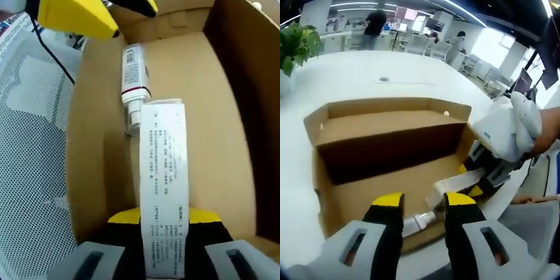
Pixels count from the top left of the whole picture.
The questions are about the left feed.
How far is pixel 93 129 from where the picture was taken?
0.102 meters

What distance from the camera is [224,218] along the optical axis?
4.14 inches

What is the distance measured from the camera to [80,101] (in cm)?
9.1

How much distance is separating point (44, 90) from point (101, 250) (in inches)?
9.80

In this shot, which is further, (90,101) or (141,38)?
(141,38)

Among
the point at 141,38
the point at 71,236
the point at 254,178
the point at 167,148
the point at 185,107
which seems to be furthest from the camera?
the point at 141,38

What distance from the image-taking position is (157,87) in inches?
6.48

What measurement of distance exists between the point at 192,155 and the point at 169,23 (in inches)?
7.47

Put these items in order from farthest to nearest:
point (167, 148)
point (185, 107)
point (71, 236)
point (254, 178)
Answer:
1. point (71, 236)
2. point (185, 107)
3. point (254, 178)
4. point (167, 148)

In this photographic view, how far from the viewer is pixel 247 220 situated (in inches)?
3.72

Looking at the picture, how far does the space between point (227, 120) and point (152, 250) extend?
0.432 ft

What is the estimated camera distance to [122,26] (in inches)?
6.46

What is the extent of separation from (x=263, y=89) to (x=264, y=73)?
0.015m

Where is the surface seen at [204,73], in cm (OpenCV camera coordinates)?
(7.3, -8.0, 14.6)

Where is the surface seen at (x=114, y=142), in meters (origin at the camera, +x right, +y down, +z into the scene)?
(-0.023, 0.002, 0.127)

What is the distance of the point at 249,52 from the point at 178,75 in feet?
0.295

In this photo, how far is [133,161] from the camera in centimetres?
15.2

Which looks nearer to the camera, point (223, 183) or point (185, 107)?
point (223, 183)

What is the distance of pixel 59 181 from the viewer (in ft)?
0.630

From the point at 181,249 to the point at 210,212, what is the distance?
0.110ft

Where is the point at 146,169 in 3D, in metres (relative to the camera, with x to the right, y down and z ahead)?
(0.003, 0.017, 0.080)

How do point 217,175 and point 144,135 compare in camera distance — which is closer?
point 144,135

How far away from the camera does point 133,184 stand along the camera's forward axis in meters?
0.145
